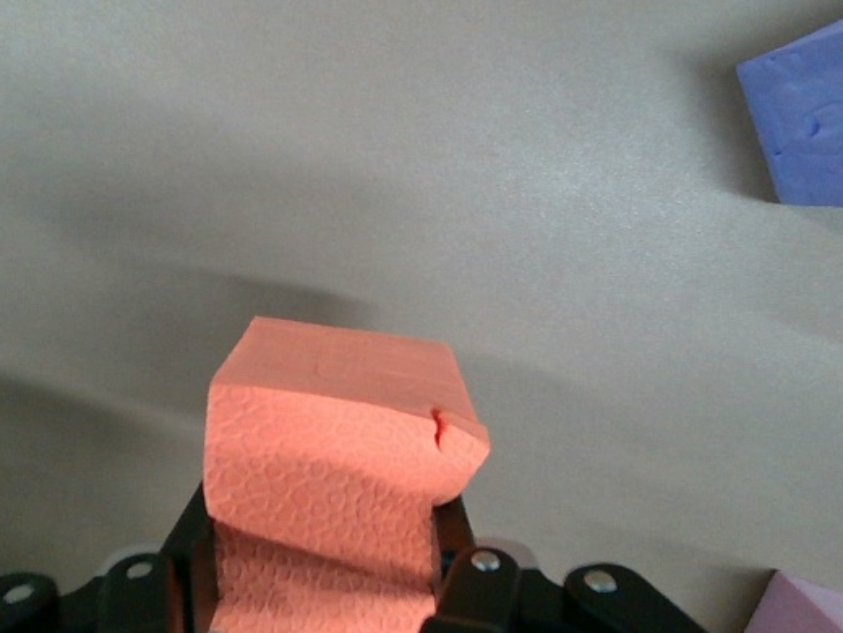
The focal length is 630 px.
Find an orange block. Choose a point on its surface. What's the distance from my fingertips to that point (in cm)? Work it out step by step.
Where the fingertips would meet: pixel (328, 505), depth ~ 16.4 cm
Orange block: pixel (342, 429), depth ~ 12.8 cm
Forward = object depth - fingertip depth = 12.8 - 16.4 = -3.6 cm
Right of the fingertips ~ 0.5 cm
Down from the fingertips ~ -2.9 cm
Total distance = sqrt(forward**2 + right**2 + down**2) = sqrt((-3.6)**2 + 0.5**2 + (-2.9)**2) = 4.6 cm
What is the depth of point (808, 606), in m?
0.254
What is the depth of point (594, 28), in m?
0.241
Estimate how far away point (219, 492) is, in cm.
13.1
